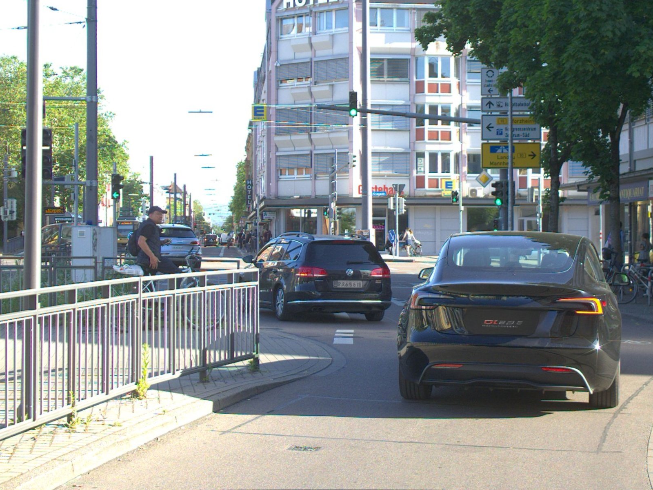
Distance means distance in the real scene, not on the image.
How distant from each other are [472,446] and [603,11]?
15322 millimetres

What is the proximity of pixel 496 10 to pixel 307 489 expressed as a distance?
26308 millimetres

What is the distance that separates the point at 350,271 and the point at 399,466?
507 inches

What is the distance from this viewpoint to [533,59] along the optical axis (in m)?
31.1

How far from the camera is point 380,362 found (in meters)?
15.4

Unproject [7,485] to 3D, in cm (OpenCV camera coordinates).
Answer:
(-173, 130, 759)

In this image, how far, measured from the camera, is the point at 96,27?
3181 centimetres

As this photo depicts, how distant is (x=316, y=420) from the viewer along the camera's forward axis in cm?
1098

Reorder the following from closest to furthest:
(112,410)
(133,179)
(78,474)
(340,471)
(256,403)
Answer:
1. (78,474)
2. (340,471)
3. (112,410)
4. (256,403)
5. (133,179)

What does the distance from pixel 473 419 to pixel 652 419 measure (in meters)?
1.51

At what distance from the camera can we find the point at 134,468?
8.77 meters

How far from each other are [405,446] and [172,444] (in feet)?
5.32

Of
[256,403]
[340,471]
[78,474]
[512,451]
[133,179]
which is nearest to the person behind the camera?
[78,474]

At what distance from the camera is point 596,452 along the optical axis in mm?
9739

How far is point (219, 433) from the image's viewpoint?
10280mm

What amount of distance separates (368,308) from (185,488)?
546 inches

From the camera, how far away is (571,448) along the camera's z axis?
9.74 metres

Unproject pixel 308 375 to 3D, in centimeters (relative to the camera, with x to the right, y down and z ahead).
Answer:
(-18, 127, 1376)

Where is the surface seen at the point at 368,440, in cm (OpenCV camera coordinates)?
(30, 139, 999)

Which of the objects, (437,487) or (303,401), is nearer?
(437,487)

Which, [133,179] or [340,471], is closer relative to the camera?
[340,471]

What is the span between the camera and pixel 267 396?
474 inches

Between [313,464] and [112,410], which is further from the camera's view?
[112,410]
